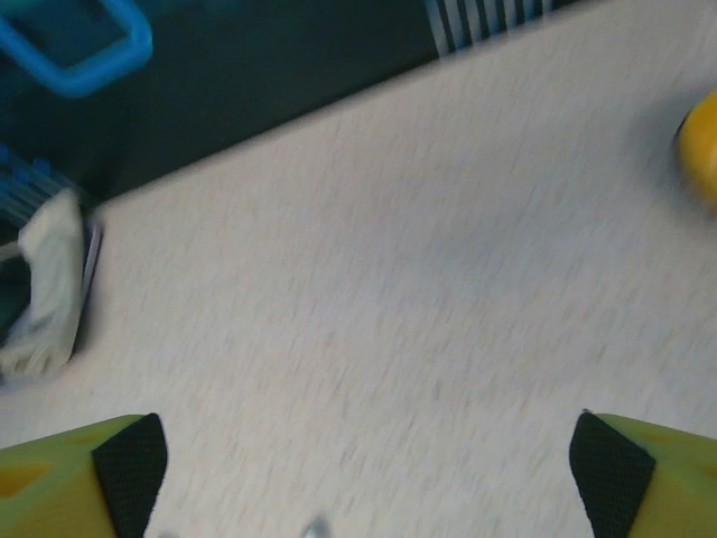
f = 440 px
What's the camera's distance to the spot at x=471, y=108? I'd estimate 17.0 inches.
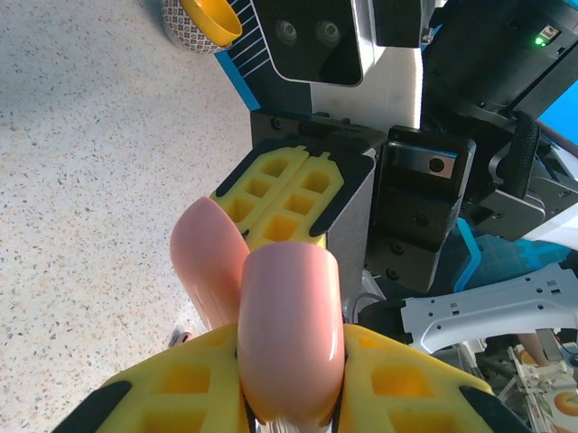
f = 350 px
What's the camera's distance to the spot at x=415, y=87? I'd estimate 5.7 inches.
